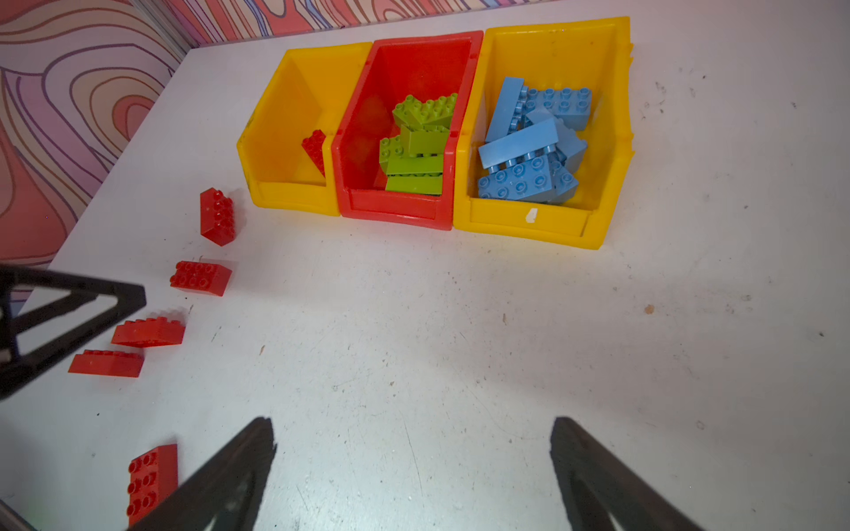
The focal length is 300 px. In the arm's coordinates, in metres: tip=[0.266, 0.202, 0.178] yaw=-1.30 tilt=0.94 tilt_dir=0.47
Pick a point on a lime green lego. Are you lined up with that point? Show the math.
Lime green lego: at (414, 183)
Going straight down, the gripper lands at: (462, 421)
Error right in the picture ≈ -0.026 m
Error up in the picture ≈ 0.199 m
Picture right, in the arm's axes = (cos(yaw), sin(yaw)) = (cos(-1.30), sin(-1.30)) = (0.267, -0.964)
Picture up, in the arm's axes = (-sin(yaw), cos(yaw)) = (0.964, 0.267)
Move = error right · picture right + error up · picture up = -0.026 · (0.267, -0.964) + 0.199 · (0.964, 0.267) = (0.185, 0.078) m
New position = tip + move = (0.266, 0.202) + (0.185, 0.078) = (0.451, 0.280) m
Length of the move = √(0.185² + 0.078²) = 0.201 m
Lined up (within 0.02 m)? 0.201 ≥ 0.02, so no
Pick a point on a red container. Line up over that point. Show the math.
Red container: at (426, 67)
Going straight down, the gripper lands at: (462, 421)
Error right in the picture ≈ -0.004 m
Error up in the picture ≈ 0.328 m
Picture right, in the arm's axes = (cos(yaw), sin(yaw)) = (cos(-1.30), sin(-1.30)) = (0.267, -0.964)
Picture up, in the arm's axes = (-sin(yaw), cos(yaw)) = (0.964, 0.267)
Move = error right · picture right + error up · picture up = -0.004 · (0.267, -0.964) + 0.328 · (0.964, 0.267) = (0.315, 0.091) m
New position = tip + move = (0.266, 0.202) + (0.315, 0.091) = (0.581, 0.293) m
Length of the move = √(0.315² + 0.091²) = 0.328 m
Lined up to begin with (within 0.02 m)? 0.328 ≥ 0.02, so no
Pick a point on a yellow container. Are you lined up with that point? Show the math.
Yellow container: at (577, 54)
Going straight down, the gripper lands at: (462, 421)
Error right in the picture ≈ 0.137 m
Error up in the picture ≈ 0.285 m
Picture right, in the arm's axes = (cos(yaw), sin(yaw)) = (cos(-1.30), sin(-1.30)) = (0.267, -0.964)
Picture up, in the arm's axes = (-sin(yaw), cos(yaw)) = (0.964, 0.267)
Move = error right · picture right + error up · picture up = 0.137 · (0.267, -0.964) + 0.285 · (0.964, 0.267) = (0.311, -0.056) m
New position = tip + move = (0.266, 0.202) + (0.311, -0.056) = (0.577, 0.146) m
Length of the move = √(0.311² + (-0.056)²) = 0.316 m
Lined up (within 0.02 m)? 0.316 ≥ 0.02, so no
